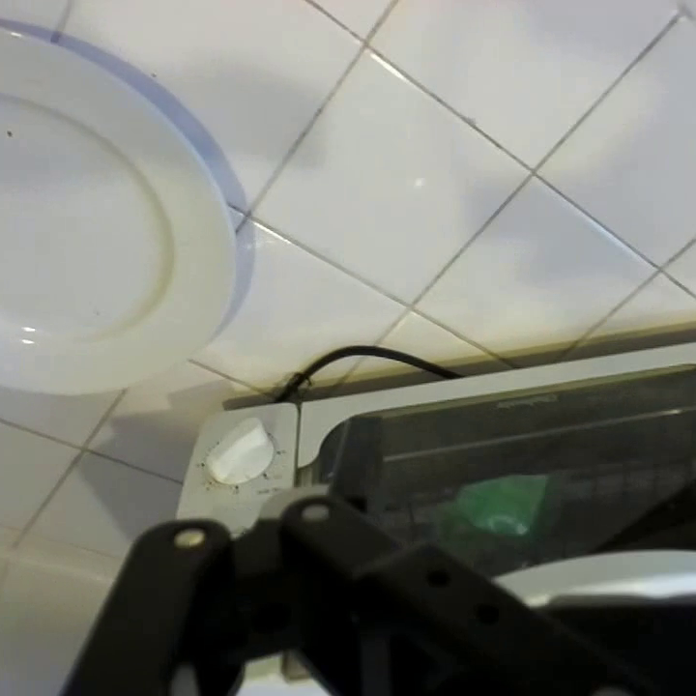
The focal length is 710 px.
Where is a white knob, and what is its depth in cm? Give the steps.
Pixel: (237, 460)
Edges: (213, 480), (267, 433)
Size in the image = sqrt((267 - 213)**2 + (480 - 433)**2) = 72 px
Real size ~ 4.0 cm
Distance from the camera = focal length * real size / size in the image = 710 * 4.0 / 72 = 39.4 cm
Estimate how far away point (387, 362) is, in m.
0.468
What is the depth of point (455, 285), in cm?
43.2
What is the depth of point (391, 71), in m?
0.343
